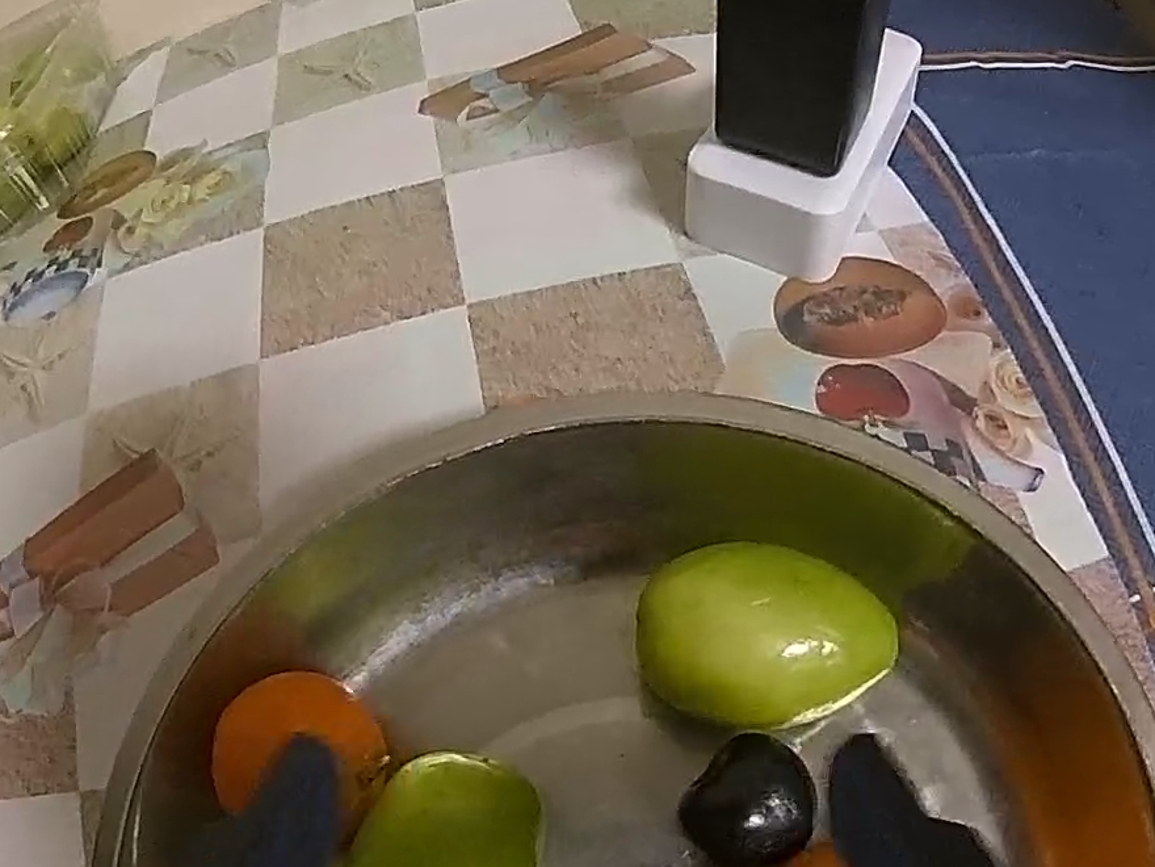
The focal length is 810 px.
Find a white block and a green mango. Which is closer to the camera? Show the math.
White block: pixel (775, 216), depth: about 20.7 cm
Green mango: pixel (746, 637), depth: about 15.2 cm
Depths: 15.2 < 20.7
Closer to the camera: green mango
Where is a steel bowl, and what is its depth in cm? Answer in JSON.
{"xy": [467, 583], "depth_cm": 18.7}
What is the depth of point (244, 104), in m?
0.288
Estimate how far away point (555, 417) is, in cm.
17.3
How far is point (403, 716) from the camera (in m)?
0.181
